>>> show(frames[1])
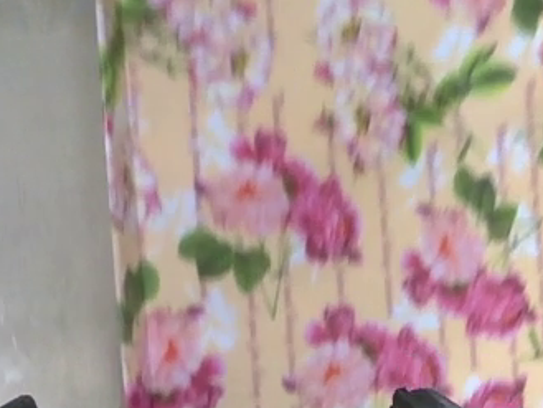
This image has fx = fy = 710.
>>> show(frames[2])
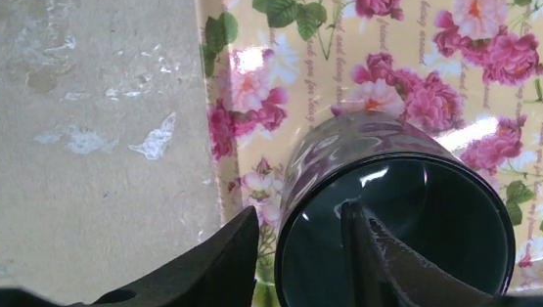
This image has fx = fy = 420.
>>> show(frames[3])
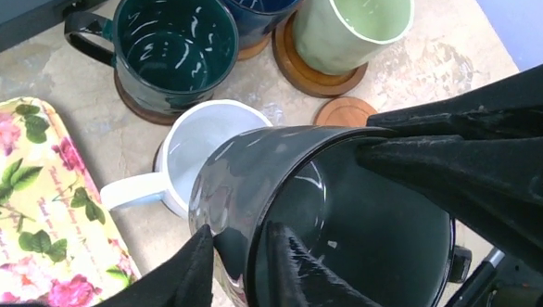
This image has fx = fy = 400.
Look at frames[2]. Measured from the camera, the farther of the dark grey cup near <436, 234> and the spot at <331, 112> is the spot at <331, 112>.
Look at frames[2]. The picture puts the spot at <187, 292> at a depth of 7.7 cm.
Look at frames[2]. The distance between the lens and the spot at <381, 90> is 21.9 cm.
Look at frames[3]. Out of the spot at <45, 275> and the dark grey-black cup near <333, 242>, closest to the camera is the dark grey-black cup near <333, 242>.
